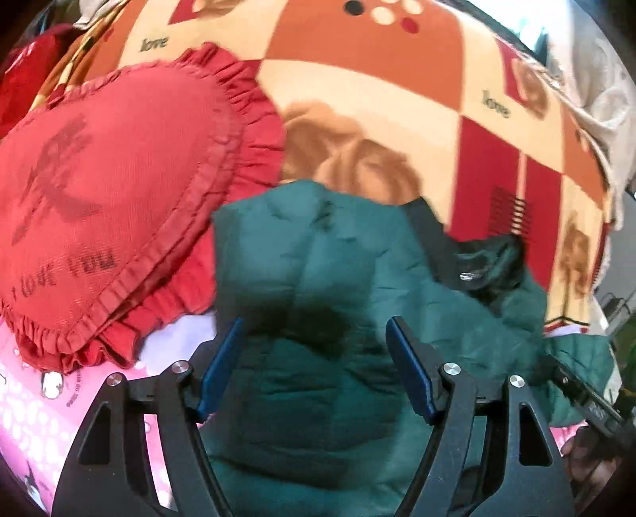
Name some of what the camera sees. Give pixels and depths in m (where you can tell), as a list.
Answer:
- pink patterned sheet (28, 417)
- checked blanket (377, 91): 0.228 m

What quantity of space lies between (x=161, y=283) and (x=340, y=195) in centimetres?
17.3

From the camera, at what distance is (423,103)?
0.759 feet

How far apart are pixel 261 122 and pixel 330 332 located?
0.227m

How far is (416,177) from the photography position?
0.821ft

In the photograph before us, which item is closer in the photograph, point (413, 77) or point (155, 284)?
point (155, 284)

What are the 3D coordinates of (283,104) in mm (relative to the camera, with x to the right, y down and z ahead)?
(-36, -175, 235)

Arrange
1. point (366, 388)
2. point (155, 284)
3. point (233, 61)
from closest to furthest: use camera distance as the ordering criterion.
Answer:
1. point (366, 388)
2. point (155, 284)
3. point (233, 61)

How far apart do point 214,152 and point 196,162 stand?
0.82 inches

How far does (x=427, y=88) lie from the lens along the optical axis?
0.741 feet

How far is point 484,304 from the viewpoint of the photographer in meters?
0.202

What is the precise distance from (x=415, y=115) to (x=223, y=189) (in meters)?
0.232

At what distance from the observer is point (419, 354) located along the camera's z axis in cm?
8.1

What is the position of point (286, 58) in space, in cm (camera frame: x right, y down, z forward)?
(-3.4, -24.3, 21.9)

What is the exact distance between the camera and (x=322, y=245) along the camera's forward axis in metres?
0.172

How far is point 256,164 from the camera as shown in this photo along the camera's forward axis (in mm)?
228

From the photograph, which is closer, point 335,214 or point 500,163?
point 335,214

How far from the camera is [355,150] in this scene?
0.243 meters
